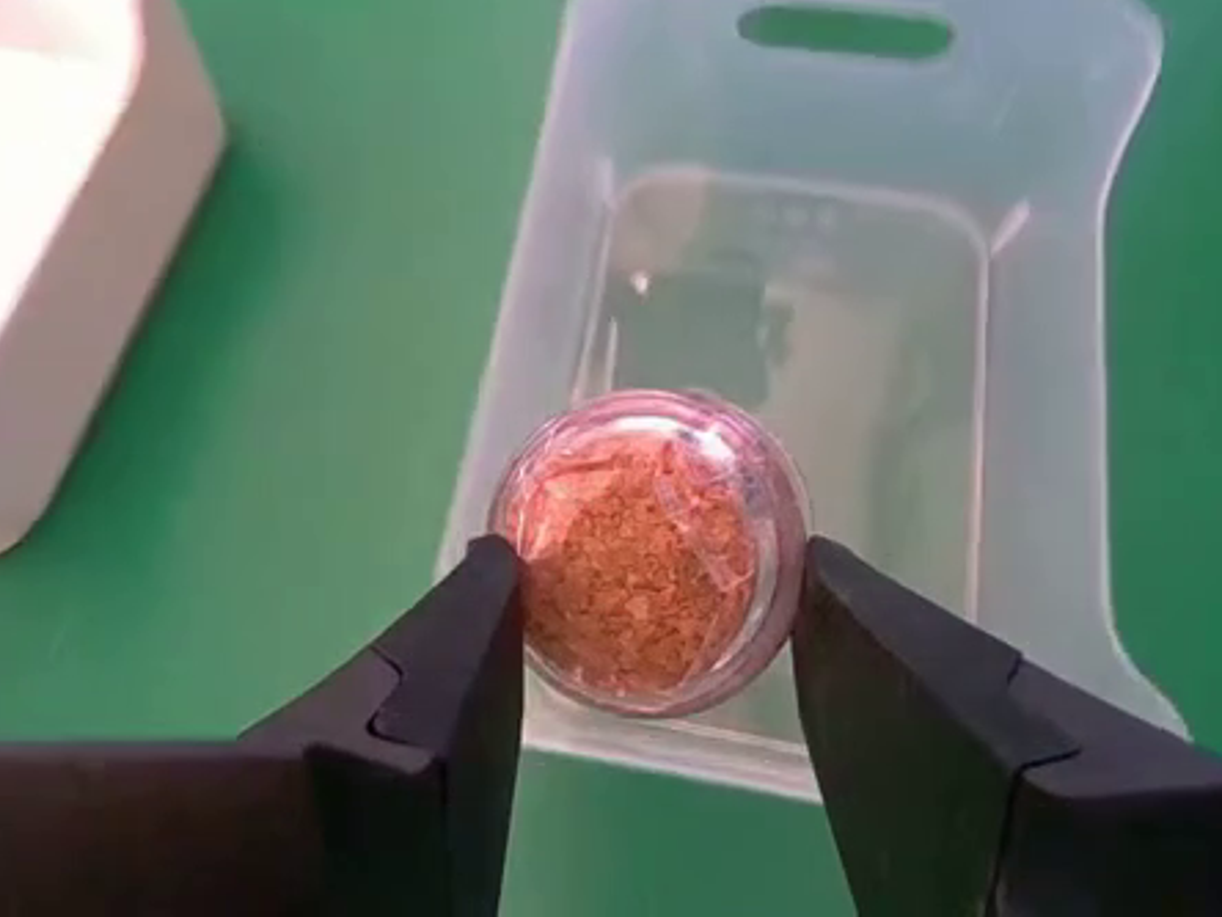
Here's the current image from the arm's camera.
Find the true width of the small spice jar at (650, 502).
1.2 inches
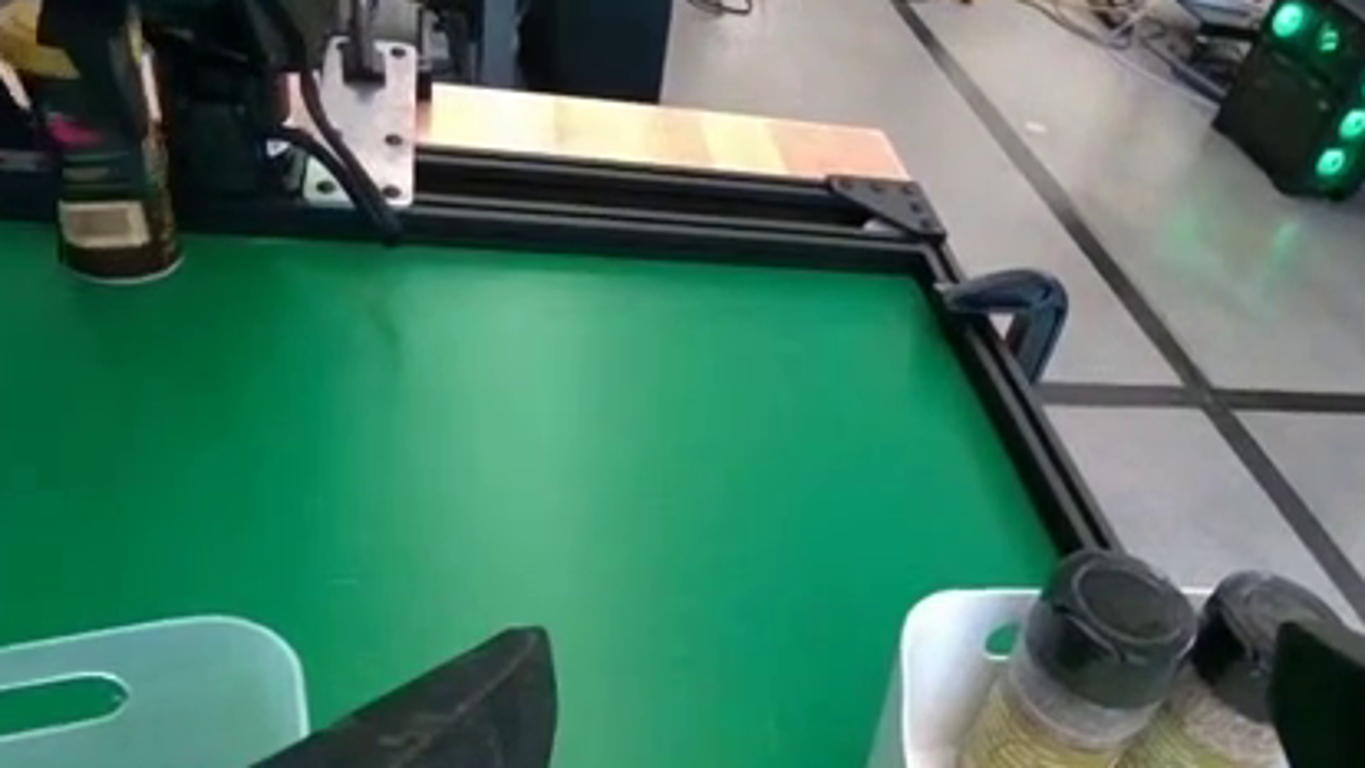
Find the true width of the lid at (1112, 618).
1.6 inches
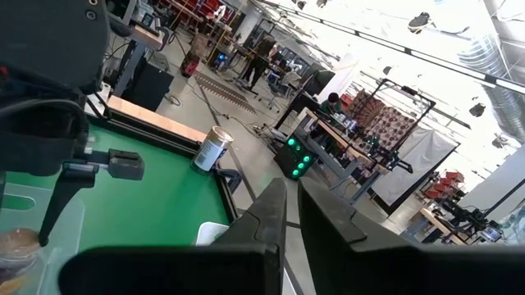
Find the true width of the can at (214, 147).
2.1 inches
